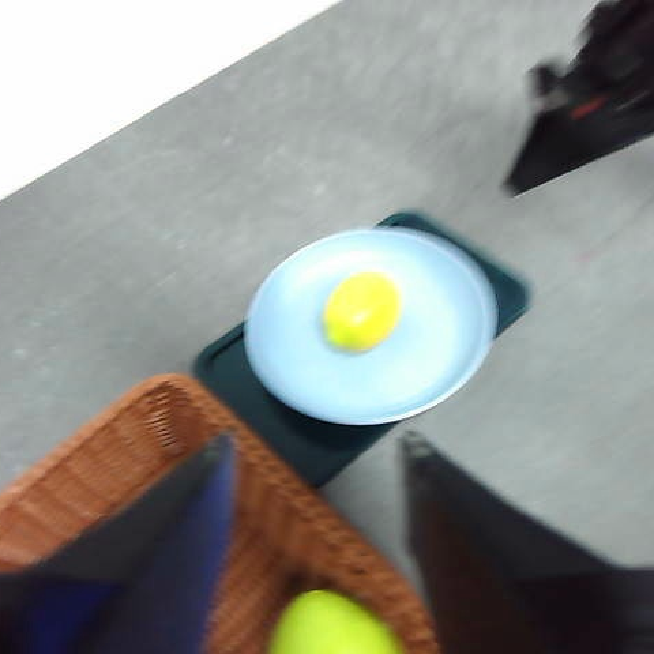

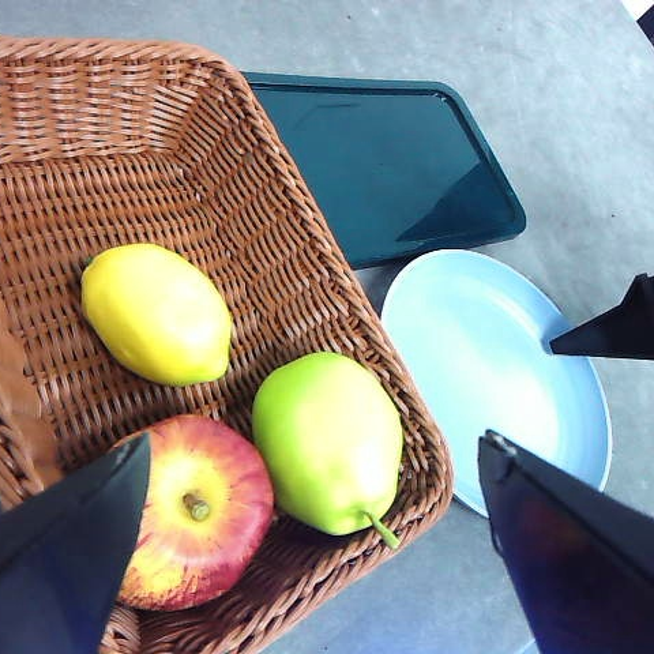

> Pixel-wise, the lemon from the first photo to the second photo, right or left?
Left
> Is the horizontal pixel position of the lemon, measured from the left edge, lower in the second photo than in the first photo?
Yes
